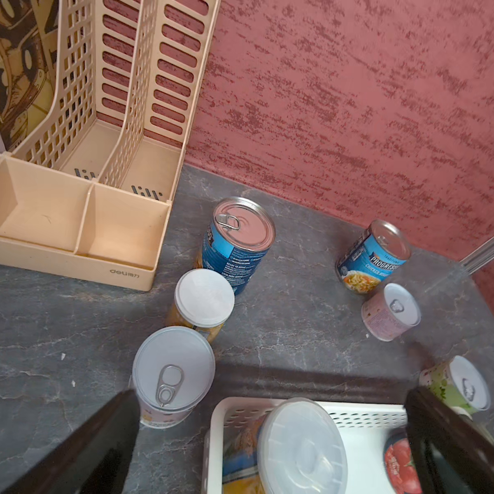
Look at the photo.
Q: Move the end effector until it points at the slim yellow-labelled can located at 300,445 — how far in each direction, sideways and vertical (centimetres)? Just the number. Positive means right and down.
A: 1.9, 11.2
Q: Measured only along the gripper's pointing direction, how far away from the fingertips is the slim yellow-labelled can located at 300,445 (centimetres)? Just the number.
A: 4.9
